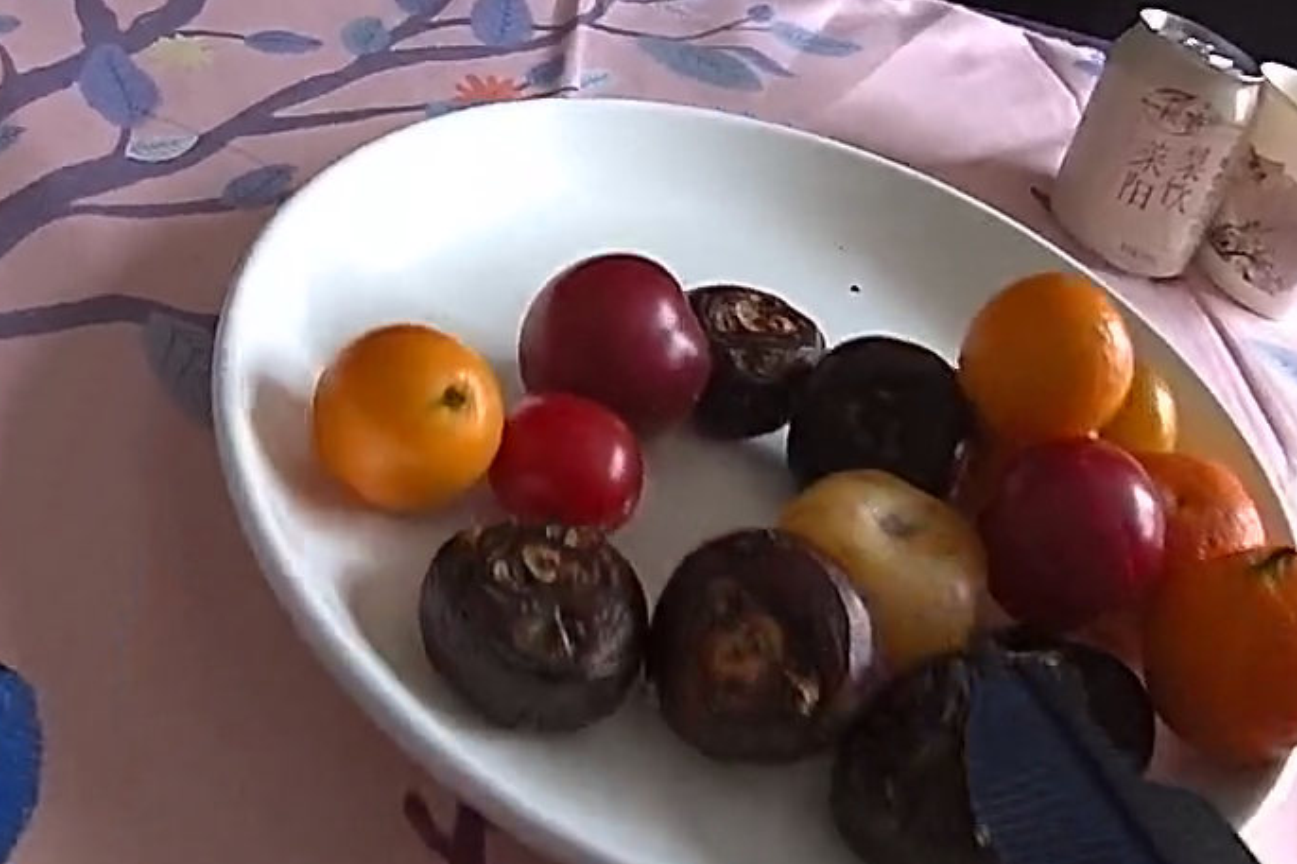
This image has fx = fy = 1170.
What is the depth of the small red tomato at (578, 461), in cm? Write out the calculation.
True span ≈ 2.9 cm
Endpoints: (497, 451), (643, 470)
Apparent span = √((643 - 497)² + (470 - 451)²) = 147 px
Depth = focal length · true span / apparent span = 1170 · 2.9 / 147 = 23.1 cm
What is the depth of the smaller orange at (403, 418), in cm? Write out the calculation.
True span ≈ 3.5 cm
Endpoints: (312, 418), (503, 418)
Apparent span = 503 - 312 = 191 px
Depth = focal length · true span / apparent span = 1170 · 3.5 / 191 = 21.4 cm
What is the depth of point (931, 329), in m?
0.325
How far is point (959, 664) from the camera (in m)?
0.180
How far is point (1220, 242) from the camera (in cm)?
39.6
